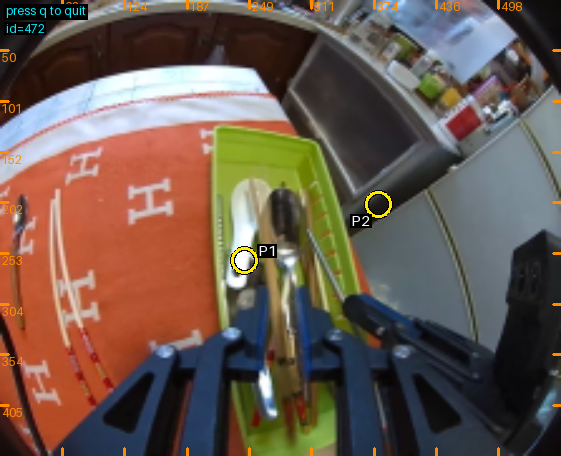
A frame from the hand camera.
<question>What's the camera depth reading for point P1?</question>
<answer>16.0 cm</answer>
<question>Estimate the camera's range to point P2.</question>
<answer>60.8 cm</answer>
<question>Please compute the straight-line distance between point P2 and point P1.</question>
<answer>56.9 cm</answer>
